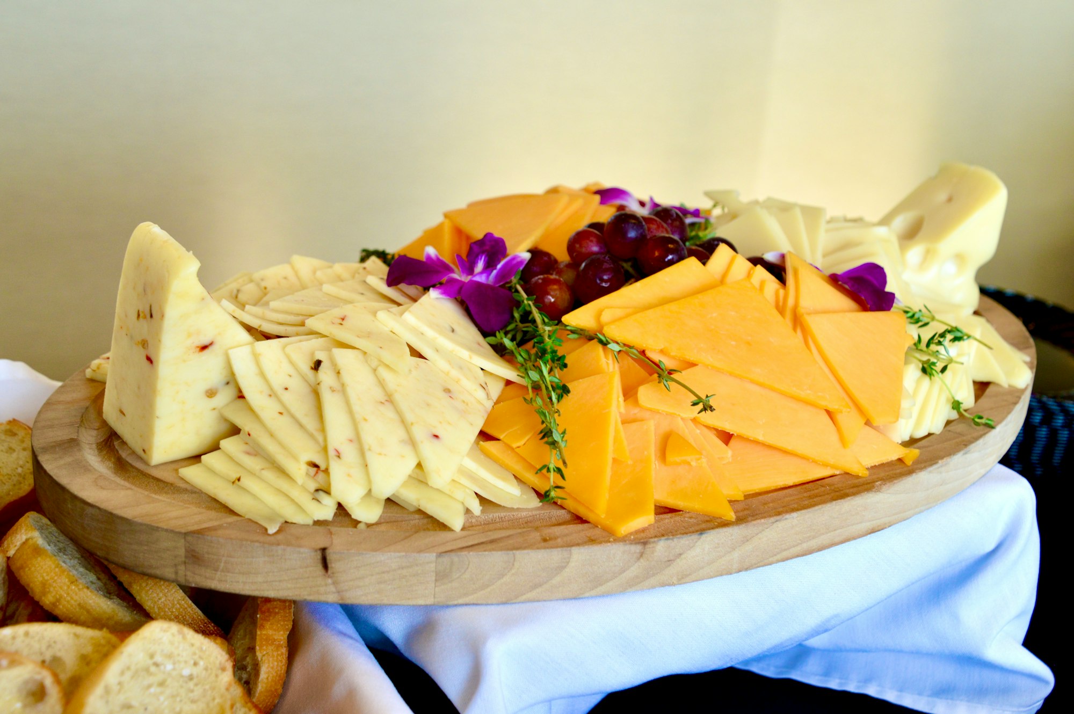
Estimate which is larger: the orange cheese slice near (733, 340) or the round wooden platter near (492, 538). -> the round wooden platter
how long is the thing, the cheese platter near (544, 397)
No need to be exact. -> 45 cm
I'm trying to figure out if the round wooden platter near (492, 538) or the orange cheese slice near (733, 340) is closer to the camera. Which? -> the round wooden platter
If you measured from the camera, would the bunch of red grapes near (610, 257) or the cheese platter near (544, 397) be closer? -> the cheese platter
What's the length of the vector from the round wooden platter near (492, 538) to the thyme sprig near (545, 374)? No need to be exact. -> 7 cm
